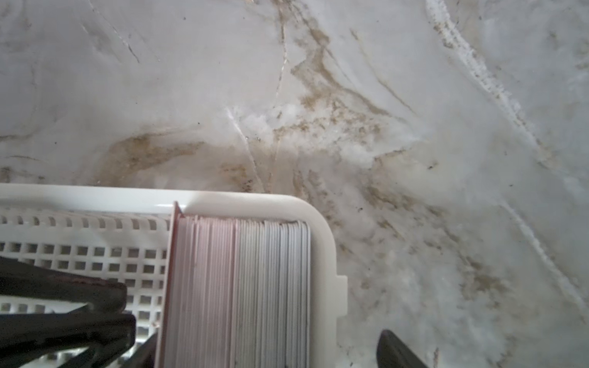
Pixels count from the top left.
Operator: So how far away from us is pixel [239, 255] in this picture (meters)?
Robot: 0.084 meters
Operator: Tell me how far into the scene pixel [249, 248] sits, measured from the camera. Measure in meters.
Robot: 0.084 meters
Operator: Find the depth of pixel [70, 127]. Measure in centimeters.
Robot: 14.5 centimeters
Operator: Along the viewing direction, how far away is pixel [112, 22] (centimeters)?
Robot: 15.8 centimeters
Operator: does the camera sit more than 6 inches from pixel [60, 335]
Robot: no
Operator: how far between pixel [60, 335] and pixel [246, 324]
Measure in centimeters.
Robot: 6.4 centimeters
